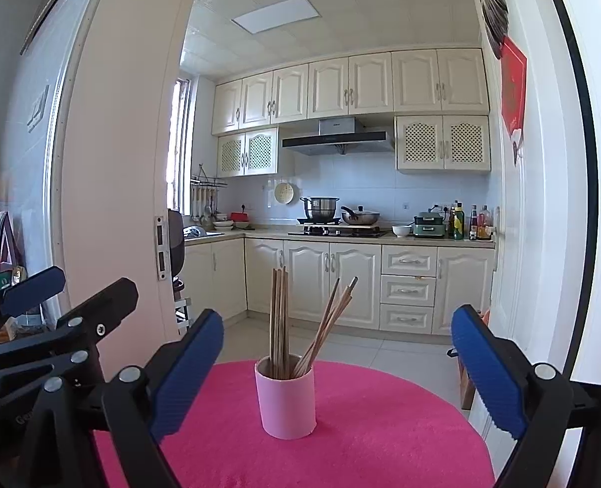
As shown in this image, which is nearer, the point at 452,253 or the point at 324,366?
the point at 324,366

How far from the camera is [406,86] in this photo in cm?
211.6

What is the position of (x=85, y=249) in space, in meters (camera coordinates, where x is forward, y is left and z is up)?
(0.470, 0.400, -0.016)

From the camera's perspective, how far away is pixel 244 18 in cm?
175.9

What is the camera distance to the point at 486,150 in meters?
1.99

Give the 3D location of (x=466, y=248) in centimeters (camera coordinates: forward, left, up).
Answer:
(192.0, -114.3, -4.6)

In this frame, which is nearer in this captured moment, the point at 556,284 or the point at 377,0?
the point at 556,284

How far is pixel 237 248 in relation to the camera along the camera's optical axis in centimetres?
269.3

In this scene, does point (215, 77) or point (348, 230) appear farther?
point (215, 77)

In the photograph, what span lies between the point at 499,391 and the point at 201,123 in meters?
3.30

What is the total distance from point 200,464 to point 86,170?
0.51 meters

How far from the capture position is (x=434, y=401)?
437mm

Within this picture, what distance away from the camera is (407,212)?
8.448 feet

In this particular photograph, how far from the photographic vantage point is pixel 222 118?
9.762 feet

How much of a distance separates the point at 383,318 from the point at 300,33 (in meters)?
2.33

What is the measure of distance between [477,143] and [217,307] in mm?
2478

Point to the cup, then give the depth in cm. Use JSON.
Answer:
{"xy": [286, 404], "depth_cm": 37.3}

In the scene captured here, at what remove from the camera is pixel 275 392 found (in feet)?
1.22
